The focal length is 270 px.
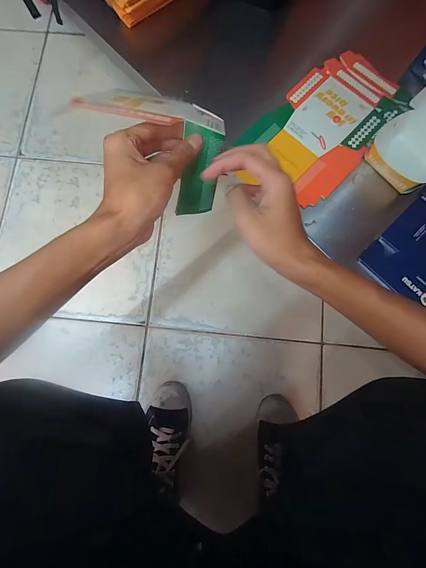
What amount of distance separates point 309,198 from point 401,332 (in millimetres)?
306

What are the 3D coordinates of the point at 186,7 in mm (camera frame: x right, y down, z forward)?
(-57, -593, 564)

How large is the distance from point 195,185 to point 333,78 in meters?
0.431

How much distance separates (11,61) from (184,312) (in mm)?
826

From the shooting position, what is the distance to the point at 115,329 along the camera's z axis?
1.997ft

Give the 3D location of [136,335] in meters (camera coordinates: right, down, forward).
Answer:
(-0.175, 0.117, 0.611)

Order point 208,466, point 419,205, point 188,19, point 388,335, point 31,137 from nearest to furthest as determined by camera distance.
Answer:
point 388,335 < point 419,205 < point 188,19 < point 31,137 < point 208,466

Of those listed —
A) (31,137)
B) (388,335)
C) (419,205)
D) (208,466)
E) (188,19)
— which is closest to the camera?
(388,335)

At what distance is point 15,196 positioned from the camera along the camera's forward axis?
26.03 inches

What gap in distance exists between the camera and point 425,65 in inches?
19.77

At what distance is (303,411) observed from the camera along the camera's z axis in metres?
0.576

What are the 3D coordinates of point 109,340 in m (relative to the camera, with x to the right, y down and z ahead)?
(-0.236, 0.128, 0.607)

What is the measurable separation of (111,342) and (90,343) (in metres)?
0.047

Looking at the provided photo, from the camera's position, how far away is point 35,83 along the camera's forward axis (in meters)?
0.721

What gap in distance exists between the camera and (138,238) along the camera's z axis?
10.11 inches

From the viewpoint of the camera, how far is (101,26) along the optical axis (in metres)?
0.653

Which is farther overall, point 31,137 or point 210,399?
point 31,137

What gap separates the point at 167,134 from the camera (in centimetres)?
27.7

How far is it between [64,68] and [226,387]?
962mm

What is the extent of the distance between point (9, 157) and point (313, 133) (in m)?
0.740

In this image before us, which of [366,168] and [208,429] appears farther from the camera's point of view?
[208,429]

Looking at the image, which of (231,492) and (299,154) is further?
(231,492)

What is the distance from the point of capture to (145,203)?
0.237 meters
